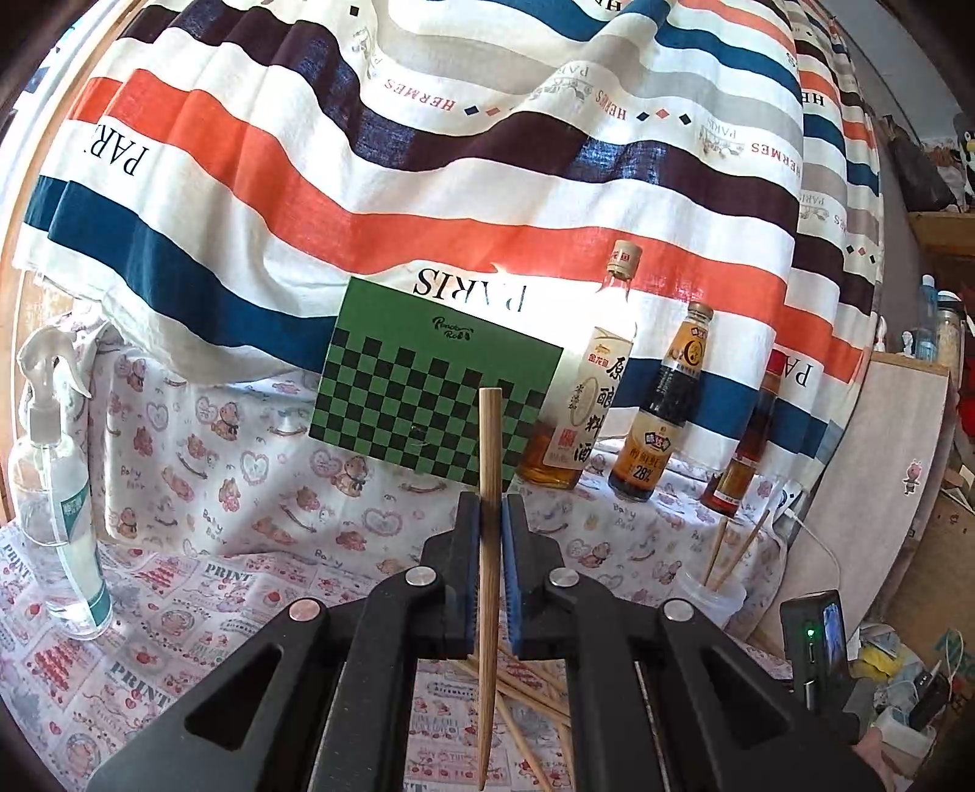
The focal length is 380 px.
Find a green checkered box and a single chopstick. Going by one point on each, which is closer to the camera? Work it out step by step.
Green checkered box: at (427, 396), depth: about 28.6 cm
Single chopstick: at (489, 439), depth: about 11.5 cm
Compare the depths: 11.5 < 28.6
Closer: single chopstick
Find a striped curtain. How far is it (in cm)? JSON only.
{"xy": [427, 153], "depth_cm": 33.4}
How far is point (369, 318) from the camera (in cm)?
26.4
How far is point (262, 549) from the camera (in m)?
0.318
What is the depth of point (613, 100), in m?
0.320
